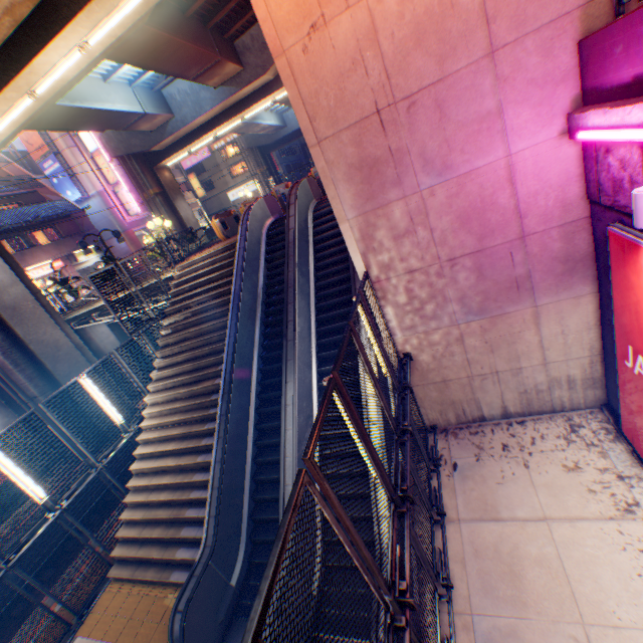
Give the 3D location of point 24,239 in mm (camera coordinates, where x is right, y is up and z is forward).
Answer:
(-25337, 6988, 27438)

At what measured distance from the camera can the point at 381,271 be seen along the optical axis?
701cm

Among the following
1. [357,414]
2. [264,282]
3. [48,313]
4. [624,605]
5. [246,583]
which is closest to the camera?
[357,414]

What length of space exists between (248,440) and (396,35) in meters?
8.97

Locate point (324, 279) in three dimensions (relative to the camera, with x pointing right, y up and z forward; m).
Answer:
(0.08, 1.32, 10.20)

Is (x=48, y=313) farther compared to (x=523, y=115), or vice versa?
(x=48, y=313)

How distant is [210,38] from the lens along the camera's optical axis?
15469 mm

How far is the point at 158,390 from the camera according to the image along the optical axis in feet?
36.3

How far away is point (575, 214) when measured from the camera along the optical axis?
569 centimetres

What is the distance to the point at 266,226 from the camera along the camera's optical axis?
40.8ft

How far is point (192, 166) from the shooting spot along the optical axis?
55719 millimetres

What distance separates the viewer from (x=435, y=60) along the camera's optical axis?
16.8 feet

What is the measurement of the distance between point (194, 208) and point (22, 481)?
45.8 metres

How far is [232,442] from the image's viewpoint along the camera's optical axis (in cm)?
799

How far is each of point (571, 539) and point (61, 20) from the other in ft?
50.3

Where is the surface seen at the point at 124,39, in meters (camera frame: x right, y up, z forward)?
(-6.17, 8.81, 10.05)

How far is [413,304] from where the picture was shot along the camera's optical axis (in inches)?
284

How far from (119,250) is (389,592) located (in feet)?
140

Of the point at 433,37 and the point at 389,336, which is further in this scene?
the point at 389,336

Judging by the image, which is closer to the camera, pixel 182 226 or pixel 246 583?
pixel 246 583

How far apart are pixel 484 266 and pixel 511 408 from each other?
383 centimetres

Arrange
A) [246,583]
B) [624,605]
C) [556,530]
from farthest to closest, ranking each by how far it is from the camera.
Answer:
[246,583] → [556,530] → [624,605]

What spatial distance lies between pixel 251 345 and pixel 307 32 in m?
7.28
